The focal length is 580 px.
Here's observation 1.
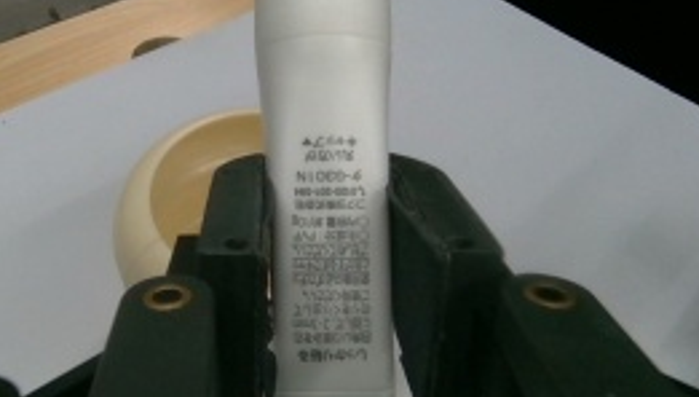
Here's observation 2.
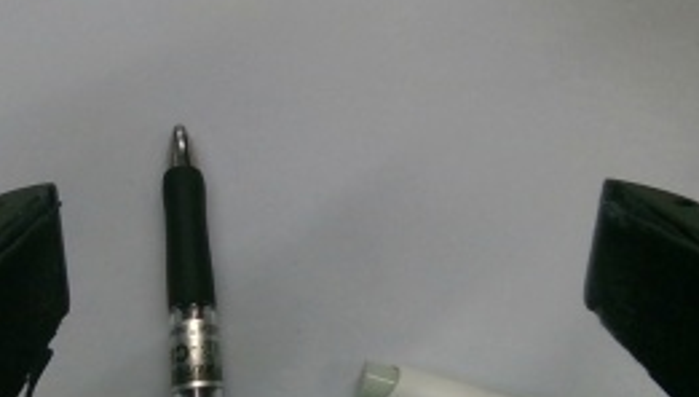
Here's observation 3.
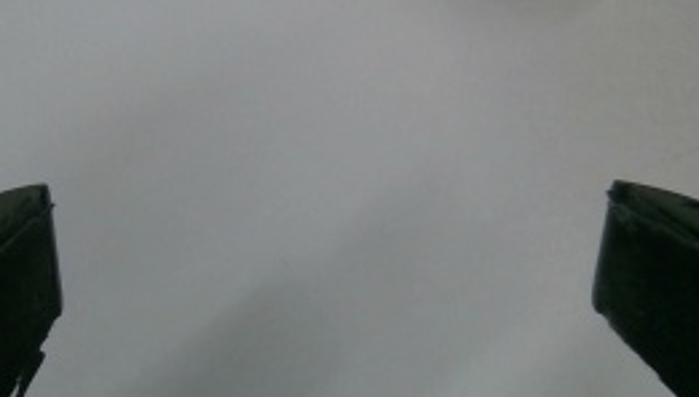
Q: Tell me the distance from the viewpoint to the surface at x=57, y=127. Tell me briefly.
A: 6.7 inches, roughly.
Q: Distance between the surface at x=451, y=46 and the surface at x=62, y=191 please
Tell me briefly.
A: Approximately 5.3 inches.
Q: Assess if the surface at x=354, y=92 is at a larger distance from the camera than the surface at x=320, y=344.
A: yes
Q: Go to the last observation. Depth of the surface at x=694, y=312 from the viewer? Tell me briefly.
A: Depth: 3.2 inches.
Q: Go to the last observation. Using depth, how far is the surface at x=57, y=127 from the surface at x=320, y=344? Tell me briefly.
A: Straight line: 4.1 inches.
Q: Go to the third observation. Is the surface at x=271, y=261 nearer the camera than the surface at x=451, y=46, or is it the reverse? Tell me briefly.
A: I'd say the surface at x=271, y=261.
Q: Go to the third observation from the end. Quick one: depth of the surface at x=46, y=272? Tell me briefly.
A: Estimated at 10.4 inches.
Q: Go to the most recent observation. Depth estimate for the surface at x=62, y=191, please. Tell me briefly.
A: It's about 6.2 inches away.
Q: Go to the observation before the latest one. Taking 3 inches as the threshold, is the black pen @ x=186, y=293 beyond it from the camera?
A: yes
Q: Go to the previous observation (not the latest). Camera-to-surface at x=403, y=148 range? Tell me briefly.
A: It's roughly 7.1 inches from the lens.
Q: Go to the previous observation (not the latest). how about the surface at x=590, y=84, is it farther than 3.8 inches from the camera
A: yes
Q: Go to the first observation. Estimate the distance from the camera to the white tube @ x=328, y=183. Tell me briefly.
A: 3.4 inches or so.
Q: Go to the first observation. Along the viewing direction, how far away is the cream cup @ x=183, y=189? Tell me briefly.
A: It's roughly 8.4 inches from the lens.
